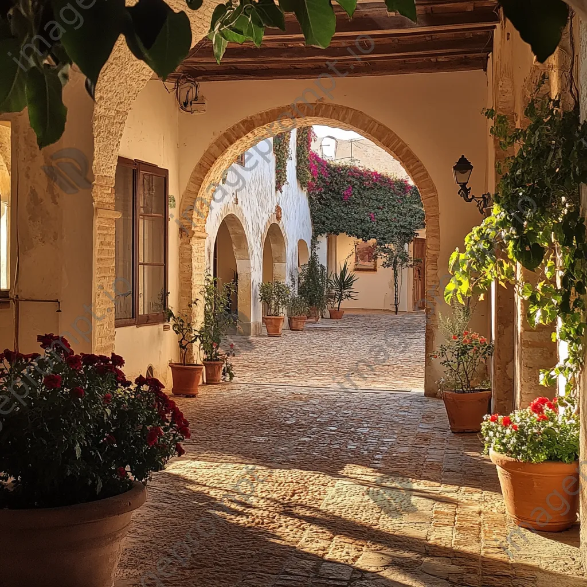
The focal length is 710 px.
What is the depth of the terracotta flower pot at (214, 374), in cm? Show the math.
Opposite edges: (213, 360), (213, 384)
Physical size ~ 29.3 cm
Apparent size = 384 - 360 = 24 px
Depth = focal length * physical size / apparent size = 710 * 29.3 / 24 = 866.8 cm
